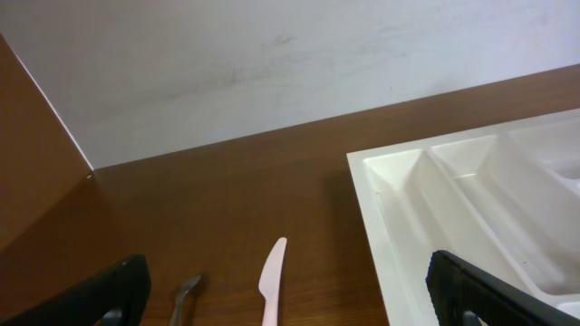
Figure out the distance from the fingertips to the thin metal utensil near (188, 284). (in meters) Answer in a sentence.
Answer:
The distance separating the thin metal utensil near (188, 284) from the fingertips is 0.258 m.
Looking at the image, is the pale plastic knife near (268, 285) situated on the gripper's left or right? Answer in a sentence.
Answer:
For alignment with the pale plastic knife near (268, 285), the direction of travel is left.
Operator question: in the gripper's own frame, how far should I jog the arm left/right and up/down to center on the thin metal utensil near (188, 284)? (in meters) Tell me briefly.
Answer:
Go 0.109 m left and 0.179 m down.
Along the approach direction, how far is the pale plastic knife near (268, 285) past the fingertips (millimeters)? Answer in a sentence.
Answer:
Along the gripper's pointing direction, the pale plastic knife near (268, 285) lies ahead of the fingertips by 137 mm.
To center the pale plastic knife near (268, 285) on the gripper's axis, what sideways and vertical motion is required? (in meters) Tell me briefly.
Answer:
Shift 0.022 m left and 0.164 m down.
